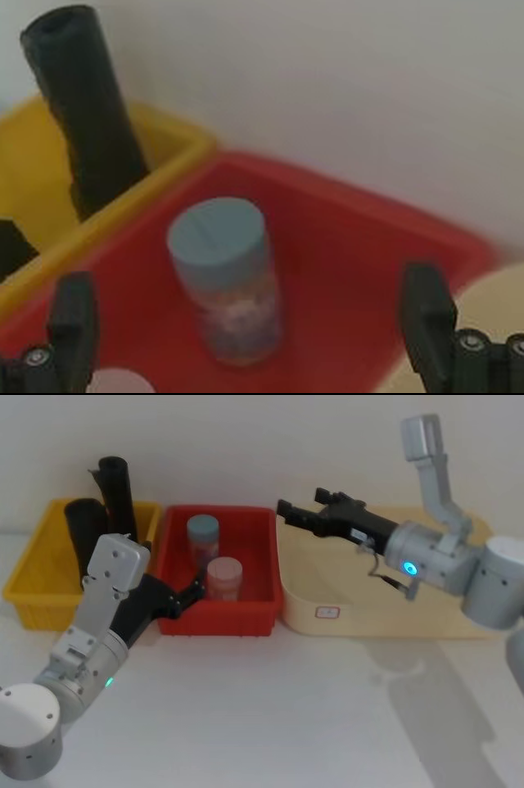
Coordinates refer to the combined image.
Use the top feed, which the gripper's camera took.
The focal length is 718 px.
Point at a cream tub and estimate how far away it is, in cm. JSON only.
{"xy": [248, 302], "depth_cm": 35.5}
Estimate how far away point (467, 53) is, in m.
0.286
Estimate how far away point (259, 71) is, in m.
0.396
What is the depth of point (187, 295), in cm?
36.2
